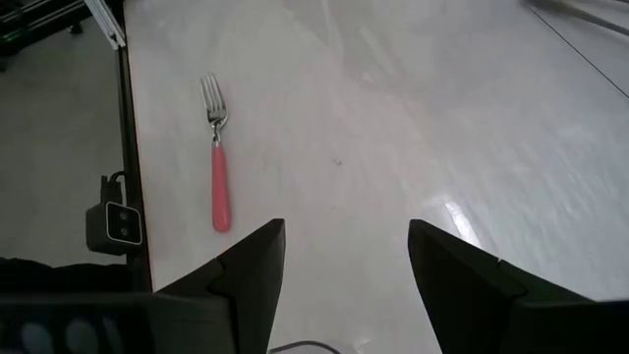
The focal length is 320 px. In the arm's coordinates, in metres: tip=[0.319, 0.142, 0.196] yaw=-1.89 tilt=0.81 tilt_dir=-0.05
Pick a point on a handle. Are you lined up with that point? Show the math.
Handle: pixel (221, 216)
Where the gripper would land if it went straight down: (392, 286)
Gap right in the image ≈ -0.171 m
Gap up in the image ≈ 0.073 m
Image right, in the arm's axes = (cos(yaw), sin(yaw)) = (cos(-1.89), sin(-1.89)) = (-0.314, -0.949)
Image up, in the arm's axes = (-sin(yaw), cos(yaw)) = (0.949, -0.314)
Move = gap right * image right + gap up * image up = -0.171 * (-0.314, -0.949) + 0.073 * (0.949, -0.314) = (0.123, 0.139) m
Goal = tip + move = (0.319, 0.142) + (0.123, 0.139) = (0.442, 0.281) m
Distance to move = sqrt(0.123^2 + 0.139^2) = 0.186 m
Lined up (within 0.02 m)? 0.186 >= 0.02, so no
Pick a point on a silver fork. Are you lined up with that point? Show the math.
Silver fork: pixel (217, 111)
Where the gripper would land if it went straight down: (392, 286)
Gap right in the image ≈ -0.195 m
Gap up in the image ≈ 0.213 m
Image right, in the arm's axes = (cos(yaw), sin(yaw)) = (cos(-1.89), sin(-1.89)) = (-0.314, -0.949)
Image up, in the arm's axes = (-sin(yaw), cos(yaw)) = (0.949, -0.314)
Move = gap right * image right + gap up * image up = -0.195 * (-0.314, -0.949) + 0.213 * (0.949, -0.314) = (0.263, 0.118) m
Goal = tip + move = (0.319, 0.142) + (0.263, 0.118) = (0.582, 0.260) m
Distance to move = sqrt(0.263^2 + 0.118^2) = 0.288 m
Lined up (within 0.02 m)? 0.288 >= 0.02, so no
